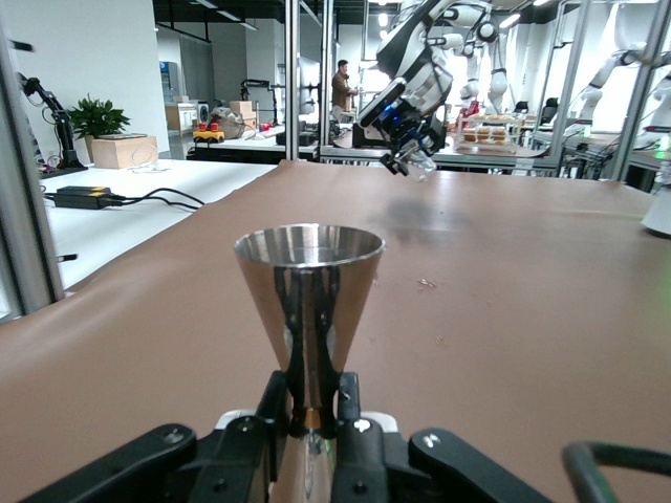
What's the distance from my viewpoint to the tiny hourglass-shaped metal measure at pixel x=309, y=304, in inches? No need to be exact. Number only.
5
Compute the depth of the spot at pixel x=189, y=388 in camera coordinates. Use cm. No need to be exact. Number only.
35
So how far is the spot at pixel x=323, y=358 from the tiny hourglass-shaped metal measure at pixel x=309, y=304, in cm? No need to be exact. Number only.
2
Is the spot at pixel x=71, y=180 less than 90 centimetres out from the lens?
No
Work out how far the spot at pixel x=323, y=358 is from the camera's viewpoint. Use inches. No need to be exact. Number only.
5
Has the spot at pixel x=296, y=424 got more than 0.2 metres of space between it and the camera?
No
